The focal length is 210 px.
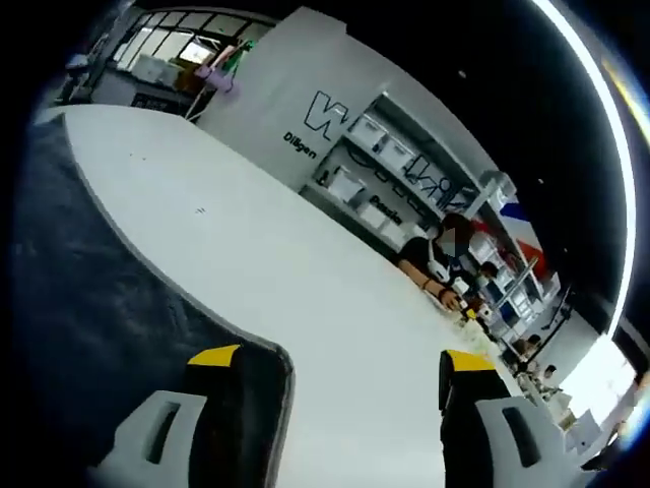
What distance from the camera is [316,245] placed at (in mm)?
522

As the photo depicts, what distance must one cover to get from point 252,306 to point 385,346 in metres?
0.237

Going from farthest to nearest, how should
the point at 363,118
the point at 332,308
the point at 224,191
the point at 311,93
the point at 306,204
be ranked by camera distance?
the point at 311,93
the point at 363,118
the point at 306,204
the point at 224,191
the point at 332,308

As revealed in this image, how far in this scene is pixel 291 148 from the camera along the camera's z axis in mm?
2279

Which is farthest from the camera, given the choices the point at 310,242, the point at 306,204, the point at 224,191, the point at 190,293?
the point at 306,204

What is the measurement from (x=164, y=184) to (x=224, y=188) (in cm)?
16.8

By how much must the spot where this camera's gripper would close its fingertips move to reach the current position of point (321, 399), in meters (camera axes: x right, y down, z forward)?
(-0.028, 0.090, 0.053)

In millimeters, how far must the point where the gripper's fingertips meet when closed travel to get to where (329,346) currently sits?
149

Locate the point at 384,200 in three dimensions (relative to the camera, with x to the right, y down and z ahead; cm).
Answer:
(56.9, -66.0, 254.3)

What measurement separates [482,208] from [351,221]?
170.8cm

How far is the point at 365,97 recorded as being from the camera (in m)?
2.041

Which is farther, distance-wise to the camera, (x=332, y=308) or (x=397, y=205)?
(x=397, y=205)

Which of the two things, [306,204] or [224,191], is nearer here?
[224,191]

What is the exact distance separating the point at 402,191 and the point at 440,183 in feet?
1.788

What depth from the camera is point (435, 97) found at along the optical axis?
2.014m

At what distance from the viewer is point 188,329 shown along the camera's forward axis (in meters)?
0.145

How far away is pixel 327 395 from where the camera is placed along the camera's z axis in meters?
0.189

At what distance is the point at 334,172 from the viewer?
239.0 cm

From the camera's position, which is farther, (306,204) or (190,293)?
(306,204)

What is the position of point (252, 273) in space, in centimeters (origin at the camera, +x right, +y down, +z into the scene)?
(-11.6, 2.6, 27.5)

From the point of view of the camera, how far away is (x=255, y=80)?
179.9 cm

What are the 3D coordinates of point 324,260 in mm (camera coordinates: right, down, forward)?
(-30, 14, 482)

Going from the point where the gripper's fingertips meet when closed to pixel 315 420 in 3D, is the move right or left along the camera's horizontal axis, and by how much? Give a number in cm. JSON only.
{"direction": "left", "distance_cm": 3.2}

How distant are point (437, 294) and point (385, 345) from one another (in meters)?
0.677

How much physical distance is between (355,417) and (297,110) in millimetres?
2708

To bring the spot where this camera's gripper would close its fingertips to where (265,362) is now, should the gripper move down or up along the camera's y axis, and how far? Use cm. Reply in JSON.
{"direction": "down", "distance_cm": 3.9}

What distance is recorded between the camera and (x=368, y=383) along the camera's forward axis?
24.1 cm
